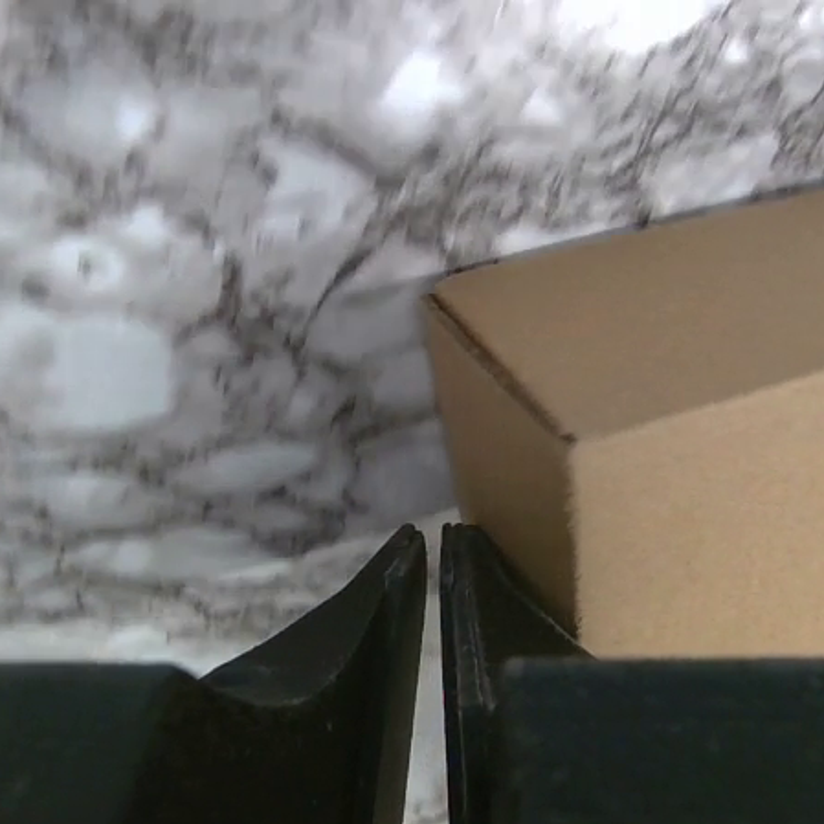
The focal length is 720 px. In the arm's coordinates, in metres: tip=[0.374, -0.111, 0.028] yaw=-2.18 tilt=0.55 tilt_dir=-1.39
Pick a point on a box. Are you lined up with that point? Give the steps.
Box: pixel (751, 430)
Where the gripper would land: (417, 512)
Gap right in the image ≈ 0.028 m
Gap up in the image ≈ 0.042 m
Image right, in the arm's axes = (cos(yaw), sin(yaw)) = (cos(-2.18), sin(-2.18)) = (-0.572, -0.820)
Image up, in the arm's axes = (-sin(yaw), cos(yaw)) = (0.820, -0.572)
Move = gap right * image right + gap up * image up = 0.028 * (-0.572, -0.820) + 0.042 * (0.820, -0.572) = (0.018, -0.047) m
Goal = tip + move = (0.374, -0.111) + (0.018, -0.047) = (0.392, -0.158) m
Length of the move = sqrt(0.018^2 + (-0.047)^2) = 0.050 m
Lined up (within 0.02 m)? 0.050 >= 0.02, so no
